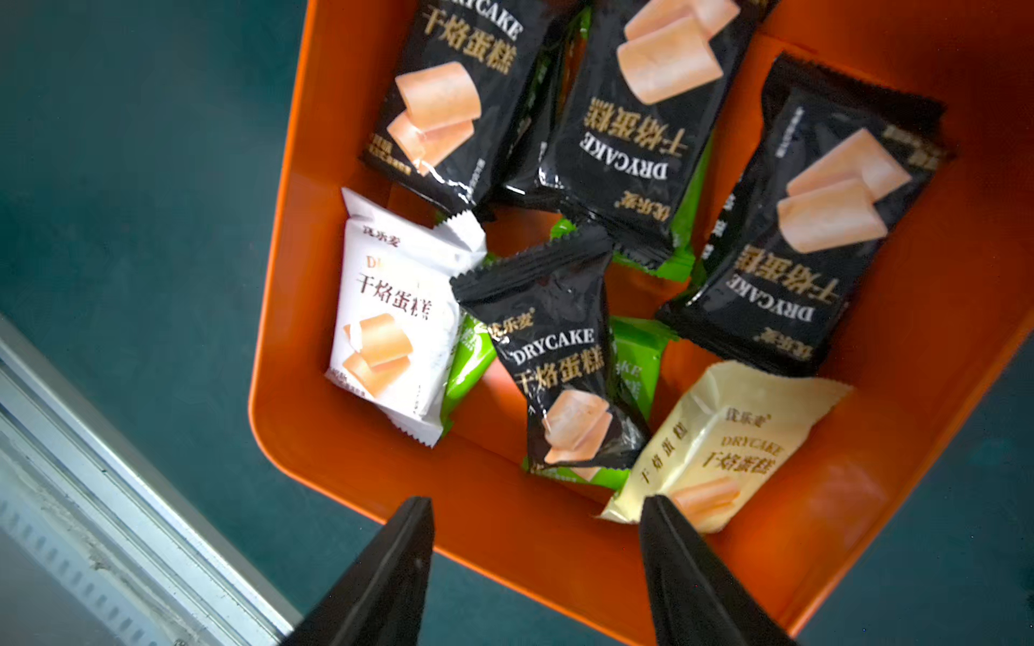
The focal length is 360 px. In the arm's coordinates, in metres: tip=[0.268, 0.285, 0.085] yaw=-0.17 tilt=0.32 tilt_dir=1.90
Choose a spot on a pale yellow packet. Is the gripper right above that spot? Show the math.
Pale yellow packet: pixel (741, 420)
Spot straight below the gripper: (552, 447)
Gap right in the picture: about 0.064 m
Gap up in the picture: about 0.014 m
Picture right, in the arm's axes = (cos(yaw), sin(yaw)) = (cos(-0.17), sin(-0.17)) = (0.986, -0.169)
Picture up, in the arm's axes = (-sin(yaw), cos(yaw)) = (0.169, 0.986)
Move = gap right * picture right + gap up * picture up = 0.064 * (0.986, -0.169) + 0.014 * (0.169, 0.986) = (0.065, 0.003) m
New position = tip + move = (0.268, 0.285) + (0.065, 0.003) = (0.333, 0.288) m
Length of the move = sqrt(0.065^2 + 0.003^2) = 0.065 m
Lined up (within 0.02 m)? 0.065 >= 0.02, so no
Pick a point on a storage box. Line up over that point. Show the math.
Storage box: pixel (938, 319)
Spot straight below the gripper: (552, 447)
Gap right in the picture: about 0.108 m
Gap up in the picture: about 0.049 m
Picture right, in the arm's axes = (cos(yaw), sin(yaw)) = (cos(-0.17), sin(-0.17)) = (0.986, -0.169)
Picture up, in the arm's axes = (-sin(yaw), cos(yaw)) = (0.169, 0.986)
Move = gap right * picture right + gap up * picture up = 0.108 * (0.986, -0.169) + 0.049 * (0.169, 0.986) = (0.115, 0.030) m
New position = tip + move = (0.268, 0.285) + (0.115, 0.030) = (0.383, 0.315) m
Length of the move = sqrt(0.115^2 + 0.030^2) = 0.119 m
Lined up before moving (within 0.02 m)? 0.119 >= 0.02, so no
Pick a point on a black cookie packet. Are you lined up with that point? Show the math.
Black cookie packet: pixel (845, 160)
Spot straight below the gripper: (552, 447)
Gap right in the picture: about 0.082 m
Gap up in the picture: about 0.091 m
Picture right, in the arm's axes = (cos(yaw), sin(yaw)) = (cos(-0.17), sin(-0.17)) = (0.986, -0.169)
Picture up, in the arm's axes = (-sin(yaw), cos(yaw)) = (0.169, 0.986)
Move = gap right * picture right + gap up * picture up = 0.082 * (0.986, -0.169) + 0.091 * (0.169, 0.986) = (0.096, 0.076) m
New position = tip + move = (0.268, 0.285) + (0.096, 0.076) = (0.364, 0.361) m
Length of the move = sqrt(0.096^2 + 0.076^2) = 0.122 m
Lined up (within 0.02 m)? 0.122 >= 0.02, so no
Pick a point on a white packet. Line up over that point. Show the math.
White packet: pixel (400, 317)
Spot straight below the gripper: (552, 447)
Gap right in the picture: about -0.056 m
Gap up in the picture: about 0.044 m
Picture right, in the arm's axes = (cos(yaw), sin(yaw)) = (cos(-0.17), sin(-0.17)) = (0.986, -0.169)
Picture up, in the arm's axes = (-sin(yaw), cos(yaw)) = (0.169, 0.986)
Move = gap right * picture right + gap up * picture up = -0.056 * (0.986, -0.169) + 0.044 * (0.169, 0.986) = (-0.048, 0.053) m
New position = tip + move = (0.268, 0.285) + (-0.048, 0.053) = (0.220, 0.338) m
Length of the move = sqrt((-0.048)^2 + 0.053^2) = 0.072 m
Lined up before moving (within 0.02 m)? 0.072 >= 0.02, so no
